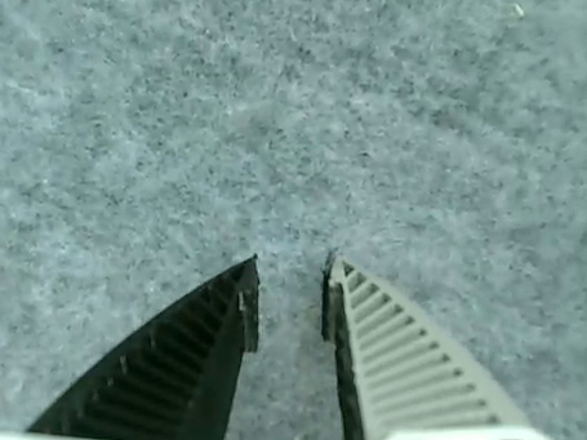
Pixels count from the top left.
**What depth does the camera see the point at (560,289) at? I need it in cm. Format: JSON**
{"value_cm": 13.0}

**How far from the point at (471,169) is the point at (560,289)? I need it in cm. Format: JSON**
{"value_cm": 3.3}

**depth of the point at (274,87)
I need it in cm. Format: JSON**
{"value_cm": 12.1}

